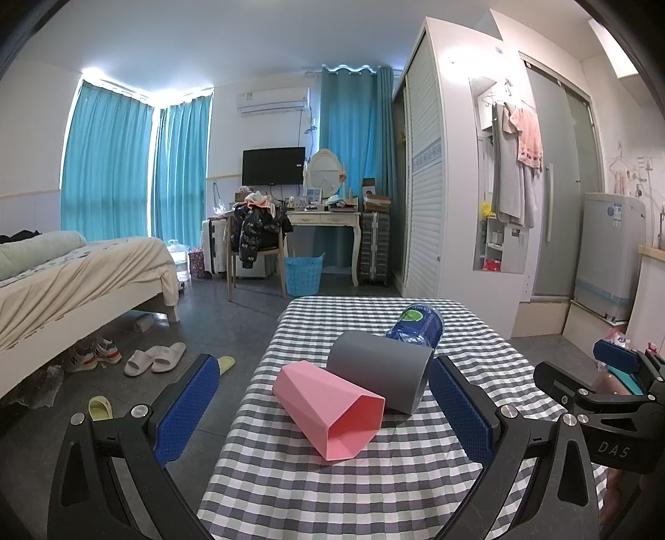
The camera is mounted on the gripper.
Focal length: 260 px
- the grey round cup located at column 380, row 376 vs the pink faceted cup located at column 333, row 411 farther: grey round cup
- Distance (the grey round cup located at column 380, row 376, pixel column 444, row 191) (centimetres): 123
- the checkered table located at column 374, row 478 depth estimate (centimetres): 16
